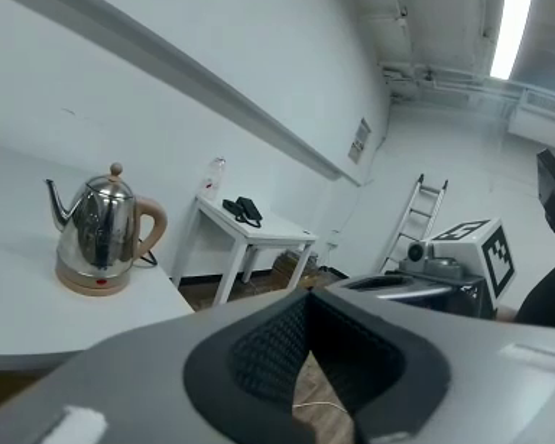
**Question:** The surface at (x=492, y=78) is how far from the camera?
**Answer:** 4.9 feet

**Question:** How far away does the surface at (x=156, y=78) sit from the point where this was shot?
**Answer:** 3.1 feet

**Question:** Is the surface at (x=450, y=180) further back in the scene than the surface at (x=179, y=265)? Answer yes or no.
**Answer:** Yes

